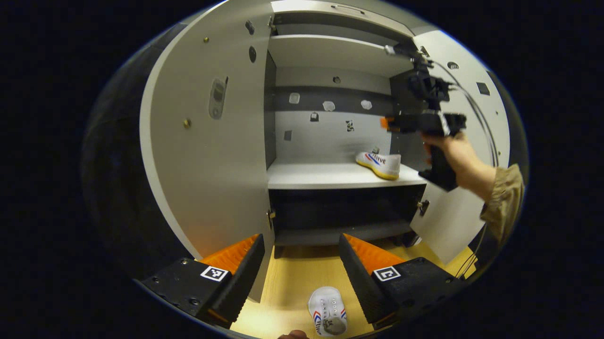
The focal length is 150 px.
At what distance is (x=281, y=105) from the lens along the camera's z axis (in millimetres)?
524

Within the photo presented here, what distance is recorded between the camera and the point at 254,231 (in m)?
0.230

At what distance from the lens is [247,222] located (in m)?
0.208

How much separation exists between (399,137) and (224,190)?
0.610 metres

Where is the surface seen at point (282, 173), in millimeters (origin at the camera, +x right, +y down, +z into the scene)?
(-53, 0, 415)

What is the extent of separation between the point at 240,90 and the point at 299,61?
437mm

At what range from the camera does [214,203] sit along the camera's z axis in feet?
0.419

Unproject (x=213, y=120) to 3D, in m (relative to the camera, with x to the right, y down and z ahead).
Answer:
(-0.085, -0.057, 0.119)

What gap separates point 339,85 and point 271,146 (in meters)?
0.384

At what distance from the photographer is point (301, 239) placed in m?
0.365

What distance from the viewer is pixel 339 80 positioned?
47.9cm

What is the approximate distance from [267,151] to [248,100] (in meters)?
0.256

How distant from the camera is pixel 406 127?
0.561ft

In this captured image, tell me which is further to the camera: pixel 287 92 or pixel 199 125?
pixel 287 92

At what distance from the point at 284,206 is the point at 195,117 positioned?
467mm

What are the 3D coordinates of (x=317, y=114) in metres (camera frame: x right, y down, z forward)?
(0.062, -0.254, 0.538)

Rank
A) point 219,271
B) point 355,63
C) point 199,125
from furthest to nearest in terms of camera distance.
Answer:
point 355,63 → point 199,125 → point 219,271

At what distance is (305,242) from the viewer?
1.156 feet

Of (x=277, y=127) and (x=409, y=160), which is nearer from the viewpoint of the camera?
(x=409, y=160)

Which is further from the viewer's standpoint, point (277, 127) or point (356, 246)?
point (277, 127)

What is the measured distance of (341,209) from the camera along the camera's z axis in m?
0.501

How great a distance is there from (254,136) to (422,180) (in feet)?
1.402

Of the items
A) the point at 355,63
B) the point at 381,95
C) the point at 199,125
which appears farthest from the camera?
the point at 381,95
